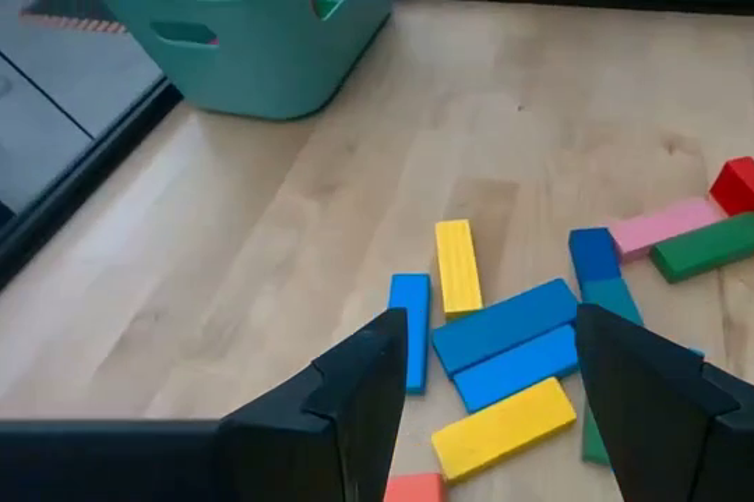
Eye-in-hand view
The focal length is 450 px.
**Question:** Looking at the picture, what's the actual width of the yellow bar at pixel 503,430, in millimeters? Just the number.
**Answer:** 25

**Question:** Depth to the red block at pixel 751,187, please. Give it in millimeters. Just the number.
**Answer:** 294

**Question:** What would a ruler say the yellow bar at pixel 503,430 is, lengthwise, in millimeters? Just the number.
**Answer:** 73

